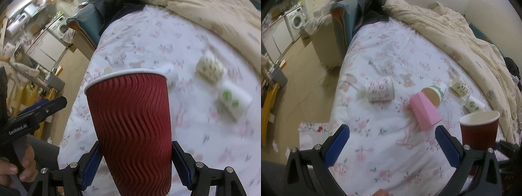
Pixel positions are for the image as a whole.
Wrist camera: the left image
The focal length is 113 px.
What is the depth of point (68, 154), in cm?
28.1
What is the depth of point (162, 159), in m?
0.087
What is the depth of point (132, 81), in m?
0.078
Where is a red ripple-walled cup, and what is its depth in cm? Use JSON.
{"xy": [132, 131], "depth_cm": 8.0}
